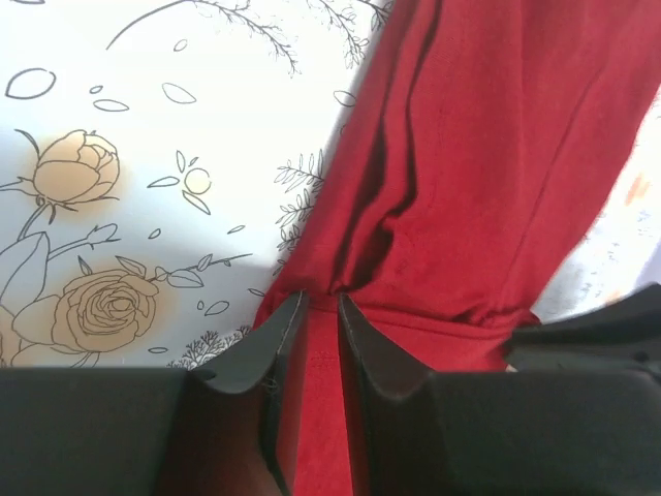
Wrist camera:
Input: Given point (31,424) and point (353,180), return the one closer to the camera. Answer in a sentence.
Output: Pretty sure it's point (31,424).
Input: Taking point (46,90) as the reference, how far behind it is point (215,155) in depth, in inches? Answer in a sentence.
Output: I'd say 1.1 inches.
Input: How far does the camera sit from point (121,342), in inches? Answer in a sentence.
Output: It's roughly 4.7 inches from the lens.
